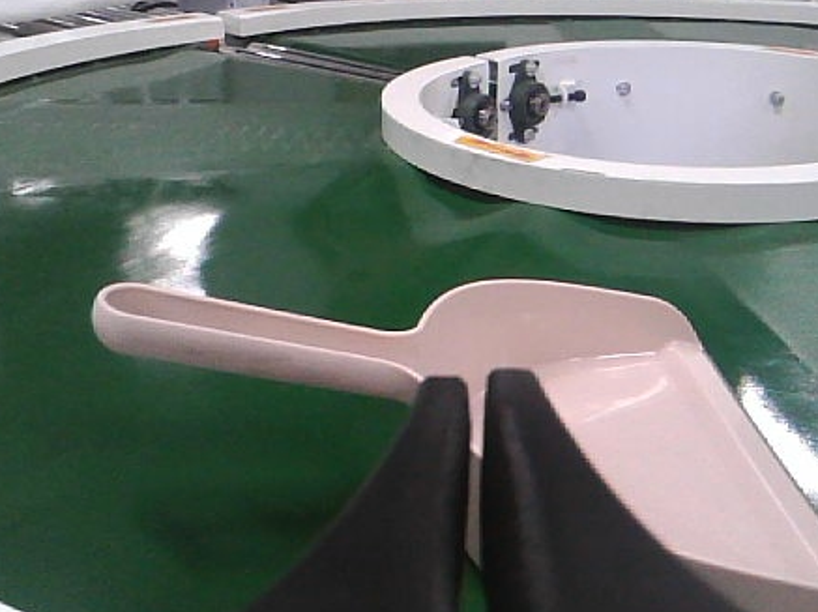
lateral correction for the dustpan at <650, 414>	right
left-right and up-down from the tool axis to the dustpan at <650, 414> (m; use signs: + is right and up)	[0.089, -0.185]
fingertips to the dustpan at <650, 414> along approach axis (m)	0.272
